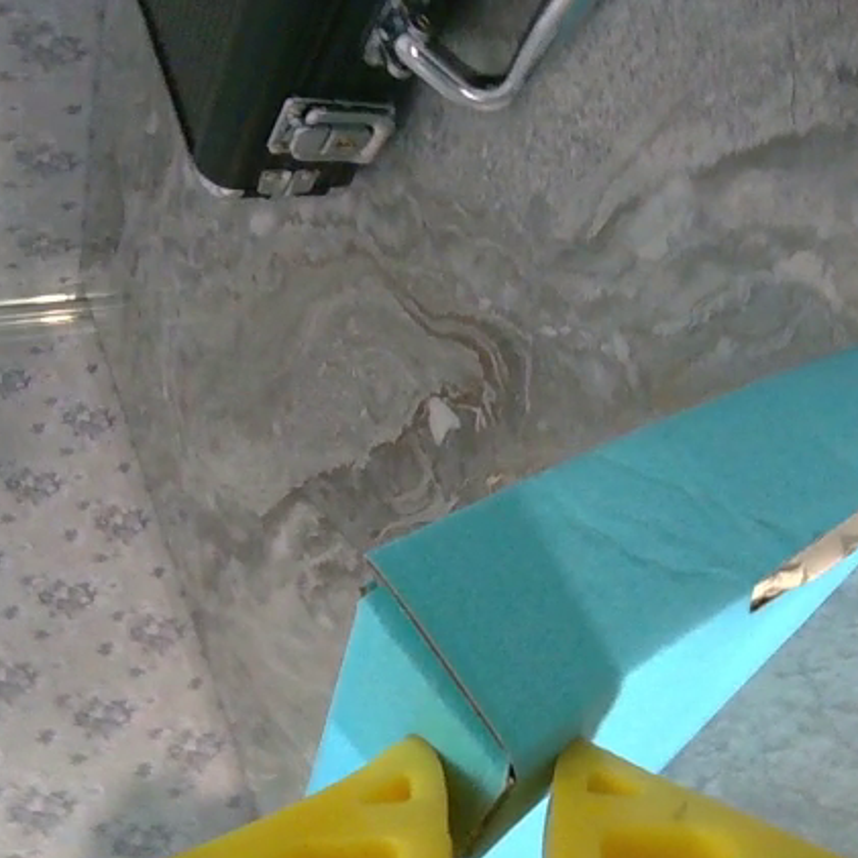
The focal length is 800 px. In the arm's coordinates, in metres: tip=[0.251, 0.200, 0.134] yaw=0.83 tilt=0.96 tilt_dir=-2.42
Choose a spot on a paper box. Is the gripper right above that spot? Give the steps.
Paper box: at (653, 551)
Going straight down, the gripper lands at: (653, 712)
Error right in the image ≈ -0.003 m
Error up in the image ≈ 0.022 m
Image right, in the arm's axes = (cos(yaw), sin(yaw)) = (cos(0.83), sin(0.83)) = (0.675, 0.738)
Image up, in the arm's axes = (-sin(yaw), cos(yaw)) = (-0.738, 0.675)
Move = error right × image right + error up × image up = -0.003 × (0.675, 0.738) + 0.022 × (-0.738, 0.675) = (-0.018, 0.013) m
New position = tip + move = (0.251, 0.200) + (-0.018, 0.013) = (0.233, 0.213) m
Distance to move = √((-0.018)² + 0.013²) = 0.022 m
Lined up (within 0.02 m)? 0.022 ≥ 0.02, so no
